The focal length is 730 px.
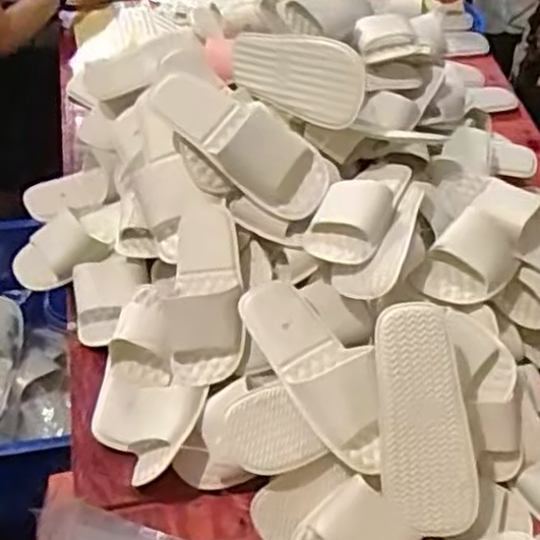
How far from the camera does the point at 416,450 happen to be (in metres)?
0.87

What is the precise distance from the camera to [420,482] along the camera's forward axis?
2.848 feet

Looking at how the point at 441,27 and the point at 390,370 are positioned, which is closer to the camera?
the point at 390,370

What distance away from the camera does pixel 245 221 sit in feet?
3.38

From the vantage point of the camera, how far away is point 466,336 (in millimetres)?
966

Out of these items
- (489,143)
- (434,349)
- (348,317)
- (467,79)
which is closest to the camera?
(434,349)

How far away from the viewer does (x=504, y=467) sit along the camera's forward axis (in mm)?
968

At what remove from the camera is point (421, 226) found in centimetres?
105.6

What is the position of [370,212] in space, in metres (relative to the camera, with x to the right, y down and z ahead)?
(0.139, -0.079, 0.998)

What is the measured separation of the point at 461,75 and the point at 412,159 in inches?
20.47

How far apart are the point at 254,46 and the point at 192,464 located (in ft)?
2.11

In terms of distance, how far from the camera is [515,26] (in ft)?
5.97

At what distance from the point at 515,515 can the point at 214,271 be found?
0.53 metres

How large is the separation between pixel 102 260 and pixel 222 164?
0.26 m

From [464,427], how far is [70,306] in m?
0.62

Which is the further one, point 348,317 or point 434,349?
point 348,317

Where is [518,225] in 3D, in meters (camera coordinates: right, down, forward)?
(0.366, -0.066, 1.058)

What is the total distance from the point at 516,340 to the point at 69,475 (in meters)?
0.67

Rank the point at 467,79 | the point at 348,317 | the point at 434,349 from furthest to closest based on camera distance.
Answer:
the point at 467,79 → the point at 348,317 → the point at 434,349

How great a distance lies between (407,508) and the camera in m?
0.86

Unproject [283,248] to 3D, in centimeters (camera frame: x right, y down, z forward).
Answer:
(1.9, -3.0, 103.9)

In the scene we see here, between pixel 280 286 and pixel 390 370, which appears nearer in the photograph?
pixel 390 370

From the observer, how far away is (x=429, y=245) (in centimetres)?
103.6
